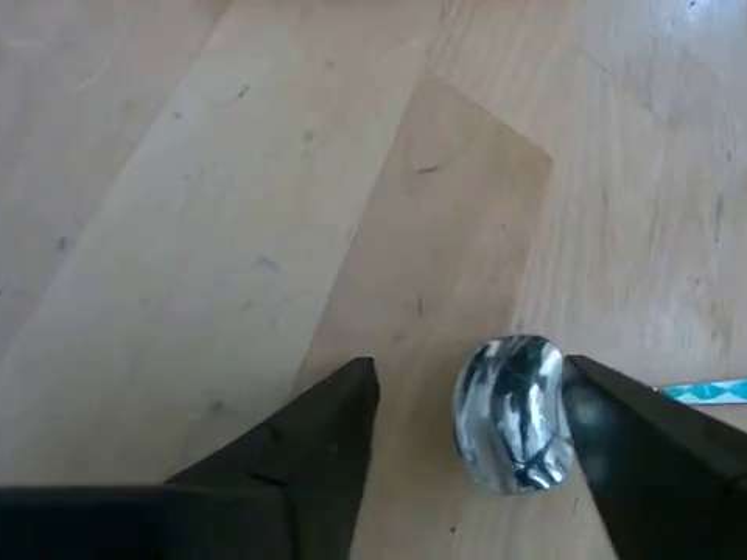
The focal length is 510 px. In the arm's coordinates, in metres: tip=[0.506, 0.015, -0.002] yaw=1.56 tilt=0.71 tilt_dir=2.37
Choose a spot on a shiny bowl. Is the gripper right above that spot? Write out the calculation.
Shiny bowl: pixel (508, 411)
Where the gripper would land: (463, 373)
Gap right in the image ≈ -0.008 m (measured in the arm's xy plane; from this camera angle, the point appears right of the landing spot)
Gap up in the image ≈ -0.005 m
Image right, in the arm's axes = (cos(yaw), sin(yaw)) = (cos(1.56), sin(1.56)) = (0.011, 1.000)
Image up, in the arm's axes = (-sin(yaw), cos(yaw)) = (-1.000, 0.011)
Move = gap right * image right + gap up * image up = -0.008 * (0.011, 1.000) + (-0.005) * (-1.000, 0.011) = (0.005, -0.008) m
New position = tip + move = (0.506, 0.015) + (0.005, -0.008) = (0.511, 0.007) m
Length of the move = sqrt(0.005^2 + (-0.008)^2) = 0.009 m
Lined up (within 0.02 m)? 0.009 < 0.02, so yes
